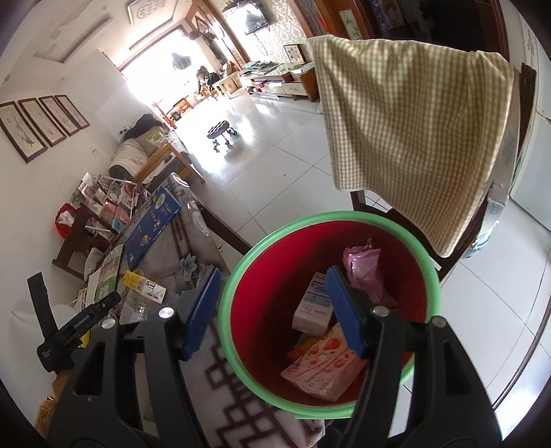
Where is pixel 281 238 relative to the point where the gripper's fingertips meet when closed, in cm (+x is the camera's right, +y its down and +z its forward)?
(0.9, -0.7, 15.3)

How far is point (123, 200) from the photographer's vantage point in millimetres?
1437

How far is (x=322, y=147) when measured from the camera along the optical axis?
1607 mm

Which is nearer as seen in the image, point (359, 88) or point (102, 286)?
point (359, 88)

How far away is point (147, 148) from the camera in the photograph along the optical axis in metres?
2.705

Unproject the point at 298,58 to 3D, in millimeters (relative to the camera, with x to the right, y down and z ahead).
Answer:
(308, -1986, 2118)

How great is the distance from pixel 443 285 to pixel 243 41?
3.994 metres

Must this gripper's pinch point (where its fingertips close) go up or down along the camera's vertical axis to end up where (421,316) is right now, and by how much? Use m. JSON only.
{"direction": "down", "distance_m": 0.062}

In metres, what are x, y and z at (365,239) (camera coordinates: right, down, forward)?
(0.120, 0.031, 0.258)

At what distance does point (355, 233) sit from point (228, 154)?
7.323 ft

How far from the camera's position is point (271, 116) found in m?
2.400

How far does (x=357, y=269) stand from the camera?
9.30 inches

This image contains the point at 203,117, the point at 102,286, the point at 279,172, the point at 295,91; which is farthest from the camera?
the point at 203,117

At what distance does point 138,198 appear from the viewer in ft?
5.049

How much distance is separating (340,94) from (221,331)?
449mm

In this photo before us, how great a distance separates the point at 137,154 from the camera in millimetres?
2272

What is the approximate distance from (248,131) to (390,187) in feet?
7.468

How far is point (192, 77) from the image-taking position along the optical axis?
4025mm

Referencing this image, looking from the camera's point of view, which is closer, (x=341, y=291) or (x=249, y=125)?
(x=341, y=291)

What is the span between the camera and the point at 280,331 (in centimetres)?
29.4

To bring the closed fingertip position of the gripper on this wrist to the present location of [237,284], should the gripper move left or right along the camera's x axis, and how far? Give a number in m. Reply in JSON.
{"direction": "left", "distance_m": 0.047}

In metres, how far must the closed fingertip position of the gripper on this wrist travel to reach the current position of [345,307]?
0.054

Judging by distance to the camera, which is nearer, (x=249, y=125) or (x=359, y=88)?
(x=359, y=88)

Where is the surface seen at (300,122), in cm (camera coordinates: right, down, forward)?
(27.2, -94.3, 198.7)

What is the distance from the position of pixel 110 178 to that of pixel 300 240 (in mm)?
2082

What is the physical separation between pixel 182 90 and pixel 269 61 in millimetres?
2684

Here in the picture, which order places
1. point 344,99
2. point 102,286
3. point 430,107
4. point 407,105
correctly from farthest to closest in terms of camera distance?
point 102,286
point 344,99
point 407,105
point 430,107
